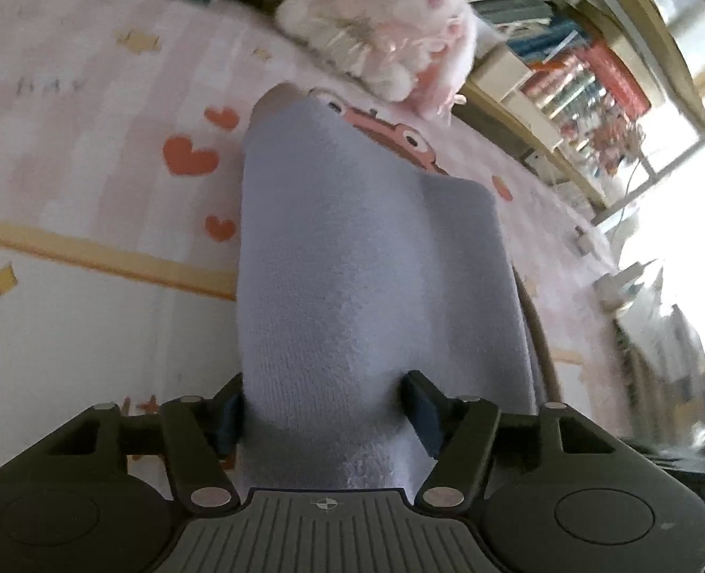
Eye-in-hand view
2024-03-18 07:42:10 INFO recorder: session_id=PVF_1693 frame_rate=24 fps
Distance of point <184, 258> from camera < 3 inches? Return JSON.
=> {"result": false}
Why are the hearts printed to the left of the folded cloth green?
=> Those hearts are actually red, not green.
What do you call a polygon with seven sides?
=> A heptagon
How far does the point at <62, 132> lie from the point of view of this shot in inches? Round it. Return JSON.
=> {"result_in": 6}
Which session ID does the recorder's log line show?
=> PVF_1693
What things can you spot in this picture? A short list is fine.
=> Folded lavender cloth, pink plush toy, heart-patterned surface, shelf of items, black gripper
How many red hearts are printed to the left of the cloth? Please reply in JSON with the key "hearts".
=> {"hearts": 3}
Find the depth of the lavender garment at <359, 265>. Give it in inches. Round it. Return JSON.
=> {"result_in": 6}
